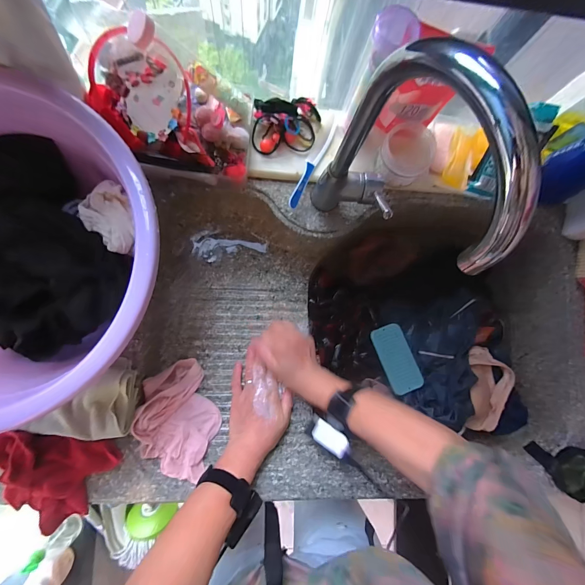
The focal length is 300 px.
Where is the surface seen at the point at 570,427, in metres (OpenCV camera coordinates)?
(0.504, 0.245, 0.535)

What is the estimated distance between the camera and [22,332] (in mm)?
346

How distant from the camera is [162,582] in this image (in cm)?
28.0

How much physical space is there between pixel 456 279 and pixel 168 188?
2.046 feet

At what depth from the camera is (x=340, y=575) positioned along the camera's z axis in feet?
0.93

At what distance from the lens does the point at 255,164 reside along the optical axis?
493 millimetres

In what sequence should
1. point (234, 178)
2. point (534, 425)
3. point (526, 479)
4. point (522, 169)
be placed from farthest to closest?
point (534, 425) → point (234, 178) → point (526, 479) → point (522, 169)

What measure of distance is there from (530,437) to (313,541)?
46.9 centimetres

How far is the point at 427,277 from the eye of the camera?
669 mm

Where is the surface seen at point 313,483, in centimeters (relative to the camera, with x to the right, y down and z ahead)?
(3.4, 30.8, 47.7)

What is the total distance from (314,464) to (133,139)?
0.56m

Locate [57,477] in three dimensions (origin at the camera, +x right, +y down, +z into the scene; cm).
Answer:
(-33.6, 26.4, 42.3)

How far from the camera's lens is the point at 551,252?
22.79 inches

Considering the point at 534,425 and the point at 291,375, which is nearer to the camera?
the point at 291,375

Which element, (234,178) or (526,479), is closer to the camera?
(526,479)

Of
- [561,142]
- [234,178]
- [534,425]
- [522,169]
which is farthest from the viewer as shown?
[534,425]

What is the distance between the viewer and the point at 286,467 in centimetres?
48.4

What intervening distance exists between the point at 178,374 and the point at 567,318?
0.72 metres

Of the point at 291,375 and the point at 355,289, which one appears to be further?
the point at 355,289

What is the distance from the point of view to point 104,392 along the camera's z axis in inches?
17.13

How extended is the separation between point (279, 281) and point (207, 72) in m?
0.35

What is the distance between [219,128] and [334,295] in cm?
37.7

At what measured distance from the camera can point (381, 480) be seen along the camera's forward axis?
1.608 ft
